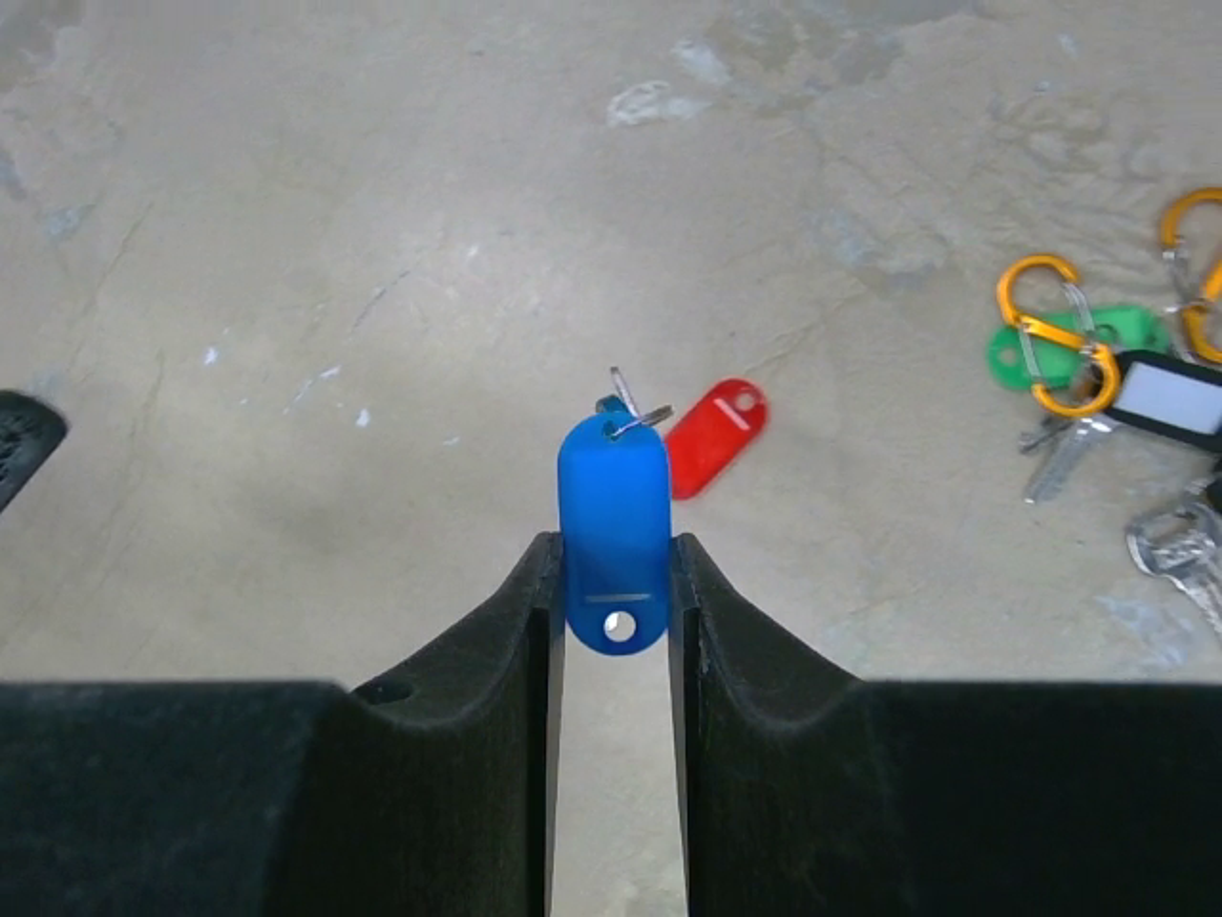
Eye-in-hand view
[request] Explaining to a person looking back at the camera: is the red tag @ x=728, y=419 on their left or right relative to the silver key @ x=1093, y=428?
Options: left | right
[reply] right
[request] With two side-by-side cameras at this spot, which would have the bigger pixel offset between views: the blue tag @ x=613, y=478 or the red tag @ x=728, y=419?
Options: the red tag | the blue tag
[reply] the blue tag
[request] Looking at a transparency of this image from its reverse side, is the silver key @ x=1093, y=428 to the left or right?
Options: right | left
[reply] left
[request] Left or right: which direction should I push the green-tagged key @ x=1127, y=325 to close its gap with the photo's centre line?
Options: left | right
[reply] left
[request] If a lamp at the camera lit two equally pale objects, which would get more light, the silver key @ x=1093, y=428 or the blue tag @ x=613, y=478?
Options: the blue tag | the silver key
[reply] the blue tag
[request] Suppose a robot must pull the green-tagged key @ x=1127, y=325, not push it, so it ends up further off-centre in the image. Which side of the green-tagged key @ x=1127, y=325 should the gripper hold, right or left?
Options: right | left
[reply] right
